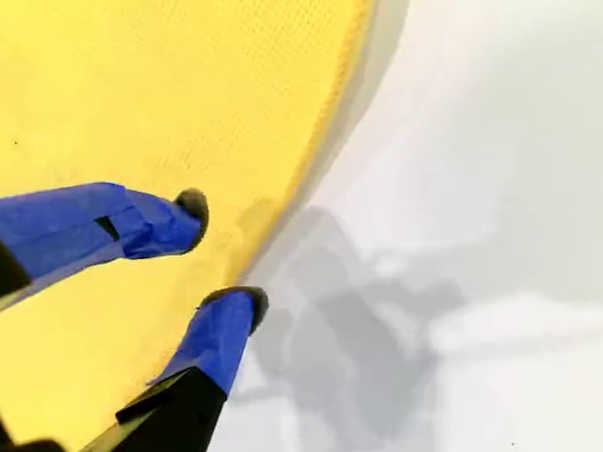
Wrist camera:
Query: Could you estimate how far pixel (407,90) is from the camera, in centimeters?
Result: 16.1 cm.
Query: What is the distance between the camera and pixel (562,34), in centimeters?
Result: 14.2 cm.
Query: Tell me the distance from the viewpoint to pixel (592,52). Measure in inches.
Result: 5.5 in.
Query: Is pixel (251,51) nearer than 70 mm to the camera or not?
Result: No.
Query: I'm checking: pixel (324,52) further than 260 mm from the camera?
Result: No.
